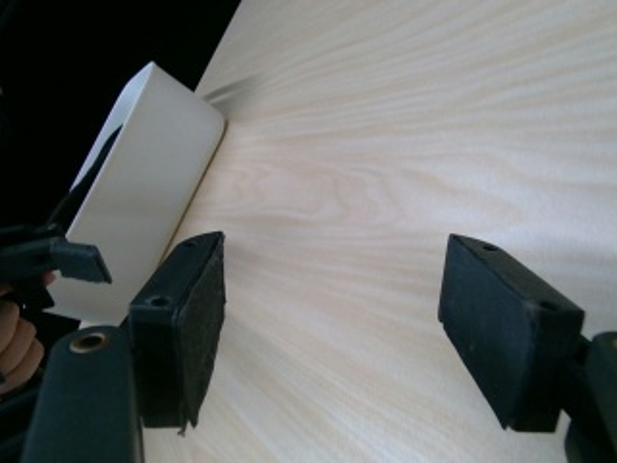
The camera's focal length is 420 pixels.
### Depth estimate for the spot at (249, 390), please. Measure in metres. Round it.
0.23

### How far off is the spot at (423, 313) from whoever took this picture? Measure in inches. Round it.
7

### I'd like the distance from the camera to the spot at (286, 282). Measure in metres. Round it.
0.25

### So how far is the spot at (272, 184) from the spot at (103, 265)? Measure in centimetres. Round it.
13

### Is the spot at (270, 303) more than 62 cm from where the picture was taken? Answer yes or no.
No.

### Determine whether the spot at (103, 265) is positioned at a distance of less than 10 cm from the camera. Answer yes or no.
No.

